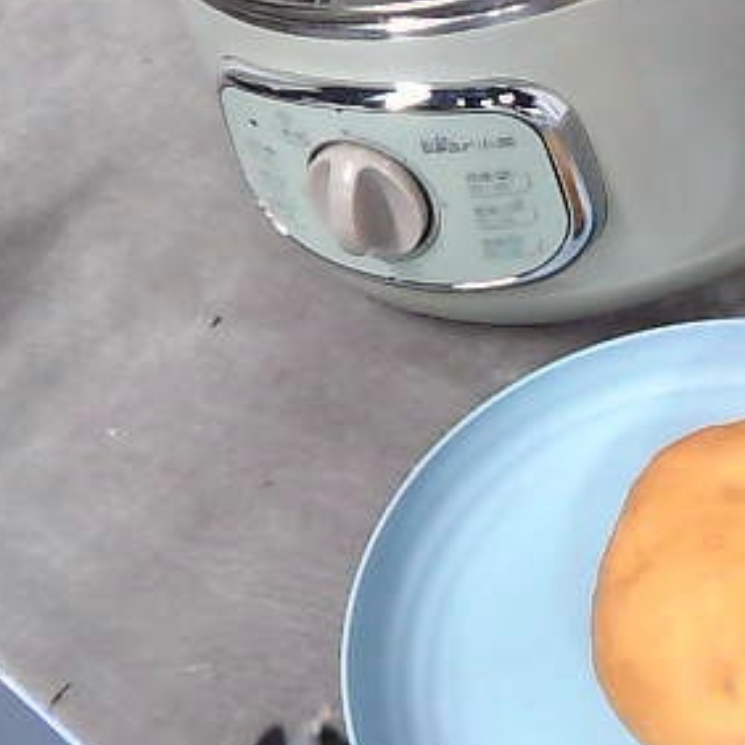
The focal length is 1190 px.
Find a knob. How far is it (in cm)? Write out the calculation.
Position in the image: (371, 202)
Edges: (328, 142), (407, 251)
Size in pixels = √((407 − 328)² + (251 − 142)²) = 135 px
True size ≈ 3.9 cm
Depth = focal length × true size / size in pixels = 1190 × 3.9 / 135 = 34.4 cm
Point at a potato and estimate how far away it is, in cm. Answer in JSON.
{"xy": [722, 608], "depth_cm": 27.7}
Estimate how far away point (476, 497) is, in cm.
37.0
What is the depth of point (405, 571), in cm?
36.3
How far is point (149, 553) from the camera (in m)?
0.420
